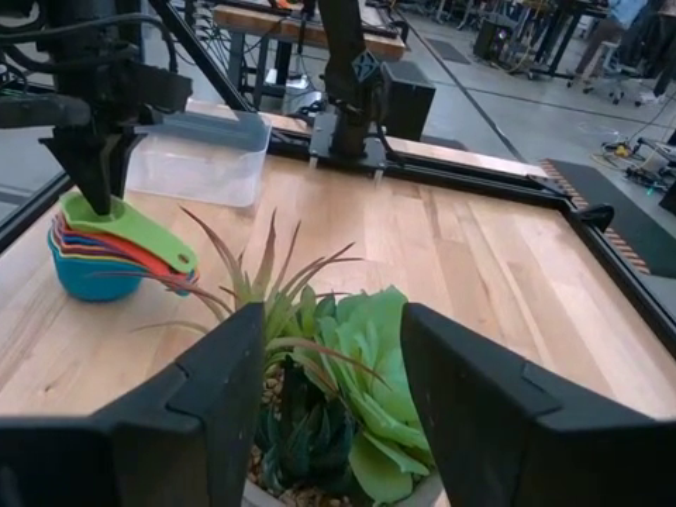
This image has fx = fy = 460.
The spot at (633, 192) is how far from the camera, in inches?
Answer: 135.9 in.
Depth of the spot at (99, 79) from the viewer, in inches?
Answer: 12.7 in.
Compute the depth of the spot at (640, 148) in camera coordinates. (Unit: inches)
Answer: 155.6 in.
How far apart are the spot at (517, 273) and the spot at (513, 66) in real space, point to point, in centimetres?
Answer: 594.1 cm.
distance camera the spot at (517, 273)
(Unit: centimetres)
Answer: 59.7 cm.
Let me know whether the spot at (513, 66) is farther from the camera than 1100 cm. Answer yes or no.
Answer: No.
